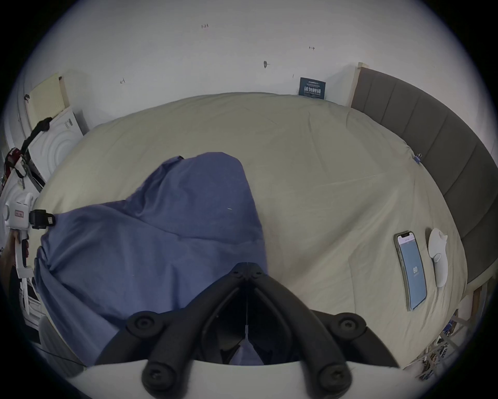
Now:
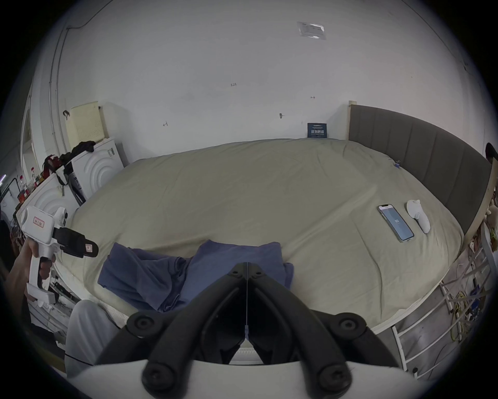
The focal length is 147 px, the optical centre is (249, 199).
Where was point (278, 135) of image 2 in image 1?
[259, 89]
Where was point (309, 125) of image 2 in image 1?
[302, 80]
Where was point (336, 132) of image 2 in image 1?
[336, 95]
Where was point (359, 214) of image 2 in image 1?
[367, 256]
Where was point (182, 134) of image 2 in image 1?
[140, 90]
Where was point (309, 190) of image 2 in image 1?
[281, 186]
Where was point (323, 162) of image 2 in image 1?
[317, 131]
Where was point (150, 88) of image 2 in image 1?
out of view
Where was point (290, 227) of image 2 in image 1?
hidden
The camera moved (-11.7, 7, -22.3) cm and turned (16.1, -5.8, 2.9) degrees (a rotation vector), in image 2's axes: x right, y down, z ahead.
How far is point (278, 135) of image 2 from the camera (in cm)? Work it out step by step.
Same point in image 1: (259, 89)
Lens distortion: too large to triangulate
Depth by eye ≈ 111.3 cm
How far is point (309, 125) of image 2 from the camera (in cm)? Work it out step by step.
Same point in image 1: (302, 80)
Lens distortion: too large to triangulate
Depth by eye ≈ 104.3 cm
